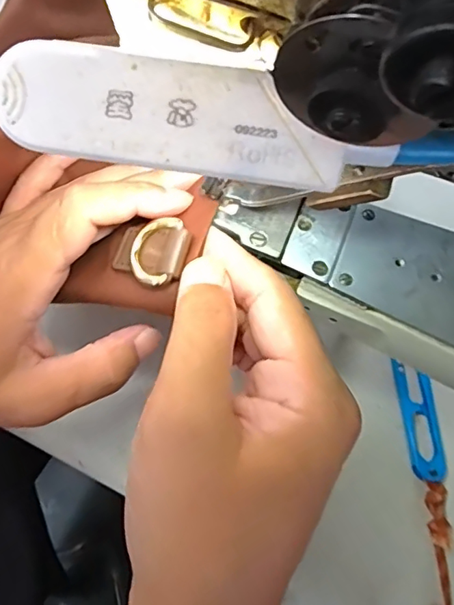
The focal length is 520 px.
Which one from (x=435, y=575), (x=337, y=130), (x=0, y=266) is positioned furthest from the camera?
(x=435, y=575)

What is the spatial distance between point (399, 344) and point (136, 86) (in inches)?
6.76

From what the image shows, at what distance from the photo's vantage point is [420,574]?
316 mm

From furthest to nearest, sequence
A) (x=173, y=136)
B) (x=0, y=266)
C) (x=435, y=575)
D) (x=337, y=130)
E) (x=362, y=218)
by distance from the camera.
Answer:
(x=435, y=575), (x=362, y=218), (x=0, y=266), (x=173, y=136), (x=337, y=130)

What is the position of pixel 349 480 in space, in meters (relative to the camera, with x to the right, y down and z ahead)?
(0.070, 0.100, 0.337)

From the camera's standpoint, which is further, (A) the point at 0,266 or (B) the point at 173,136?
(A) the point at 0,266

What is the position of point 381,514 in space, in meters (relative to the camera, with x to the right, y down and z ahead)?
(0.084, 0.114, 0.326)

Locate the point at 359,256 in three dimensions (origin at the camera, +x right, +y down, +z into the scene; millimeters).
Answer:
(56, -22, 226)

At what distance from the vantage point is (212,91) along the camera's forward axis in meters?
0.10

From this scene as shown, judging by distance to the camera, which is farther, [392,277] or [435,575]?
[435,575]

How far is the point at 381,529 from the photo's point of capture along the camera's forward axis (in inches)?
12.74

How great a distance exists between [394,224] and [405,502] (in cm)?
17.4

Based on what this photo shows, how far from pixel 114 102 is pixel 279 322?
0.11 metres

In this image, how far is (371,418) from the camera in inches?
13.64

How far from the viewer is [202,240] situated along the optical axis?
0.21 metres

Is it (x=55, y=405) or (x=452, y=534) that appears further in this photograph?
(x=452, y=534)

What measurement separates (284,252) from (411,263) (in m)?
0.05

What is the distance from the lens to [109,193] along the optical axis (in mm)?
203

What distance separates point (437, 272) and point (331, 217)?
0.157 feet

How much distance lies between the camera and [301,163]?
108 mm

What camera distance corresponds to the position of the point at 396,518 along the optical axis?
0.32 metres

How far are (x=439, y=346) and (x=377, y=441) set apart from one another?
5.35 inches

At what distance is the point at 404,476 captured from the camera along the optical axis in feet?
1.09
